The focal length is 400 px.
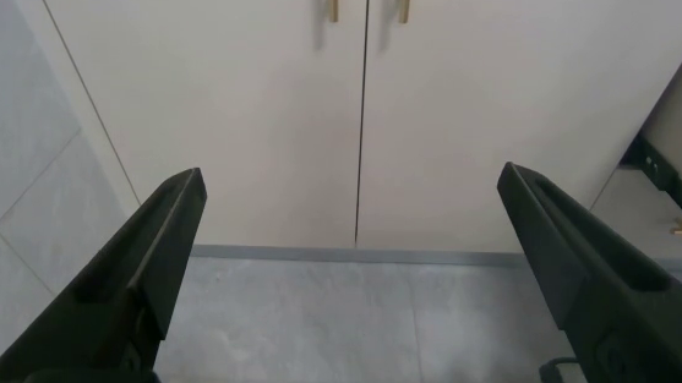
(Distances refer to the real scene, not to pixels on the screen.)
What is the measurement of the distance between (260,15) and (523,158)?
1.478ft

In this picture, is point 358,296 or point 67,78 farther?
point 358,296

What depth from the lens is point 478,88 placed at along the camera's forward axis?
1.834ft

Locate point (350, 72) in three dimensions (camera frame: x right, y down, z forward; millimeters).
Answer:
(11, -162, 547)

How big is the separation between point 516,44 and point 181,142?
20.11 inches

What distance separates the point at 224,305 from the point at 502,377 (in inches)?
22.93

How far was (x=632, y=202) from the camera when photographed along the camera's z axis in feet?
2.307

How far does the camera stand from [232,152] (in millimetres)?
651

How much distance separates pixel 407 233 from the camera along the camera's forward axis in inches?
30.65

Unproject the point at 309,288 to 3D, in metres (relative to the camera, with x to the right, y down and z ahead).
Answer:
(-0.076, 0.221, 0.902)

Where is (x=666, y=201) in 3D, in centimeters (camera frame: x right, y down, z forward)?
(55.5, 1.7, 69.6)

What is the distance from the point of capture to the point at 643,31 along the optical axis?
501mm

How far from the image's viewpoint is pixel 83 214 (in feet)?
2.088

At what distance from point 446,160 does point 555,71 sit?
0.639ft

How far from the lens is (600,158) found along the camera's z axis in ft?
2.099

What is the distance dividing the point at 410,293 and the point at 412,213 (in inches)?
9.58

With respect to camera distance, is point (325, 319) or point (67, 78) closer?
point (67, 78)

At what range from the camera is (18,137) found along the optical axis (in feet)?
1.645

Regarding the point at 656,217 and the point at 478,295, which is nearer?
the point at 656,217

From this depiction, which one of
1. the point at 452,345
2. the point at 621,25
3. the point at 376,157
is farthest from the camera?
the point at 452,345

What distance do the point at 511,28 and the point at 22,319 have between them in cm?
74.7

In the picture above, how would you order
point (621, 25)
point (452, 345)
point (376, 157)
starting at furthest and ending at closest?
point (452, 345), point (376, 157), point (621, 25)

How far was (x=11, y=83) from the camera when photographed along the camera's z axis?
48.8 cm
